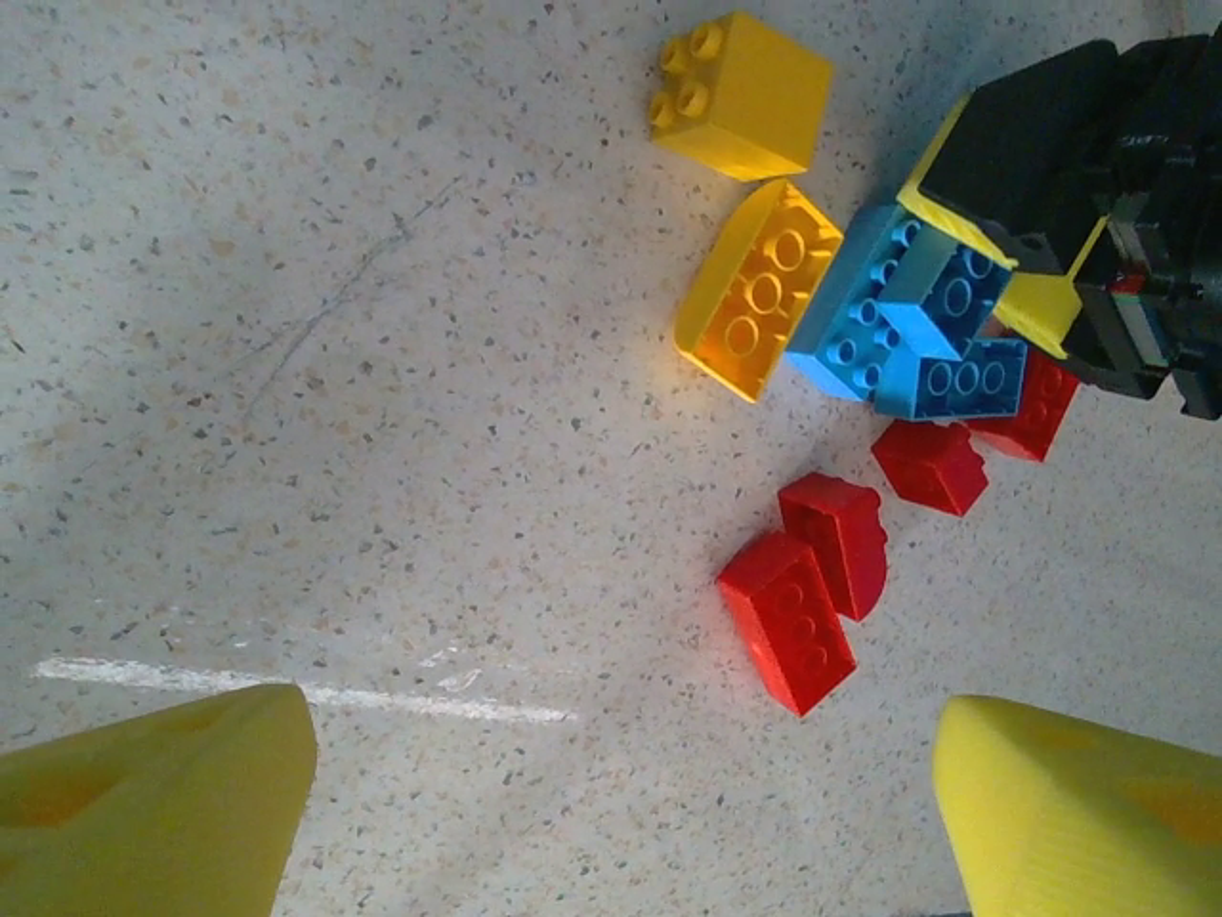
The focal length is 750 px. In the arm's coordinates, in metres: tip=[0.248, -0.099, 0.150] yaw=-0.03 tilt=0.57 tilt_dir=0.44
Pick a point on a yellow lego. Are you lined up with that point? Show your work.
Yellow lego: at (739, 100)
Spot straight below the gripper: (378, 482)
Gap right in the image: about 0.098 m
Gap up in the image: about 0.105 m
Image right, in the arm's axes = (cos(yaw), sin(yaw)) = (cos(-0.03), sin(-0.03)) = (1.000, -0.030)
Image up, in the arm's axes = (-sin(yaw), cos(yaw)) = (0.030, 1.000)
Move = gap right * image right + gap up * image up = 0.098 * (1.000, -0.030) + 0.105 * (0.030, 1.000) = (0.101, 0.102) m
Target = tip + move = (0.248, -0.099) + (0.101, 0.102) = (0.349, 0.003) m
Distance to move = sqrt(0.101^2 + 0.102^2) = 0.144 m
Lined up (within 0.02 m)? 0.144 >= 0.02, so no
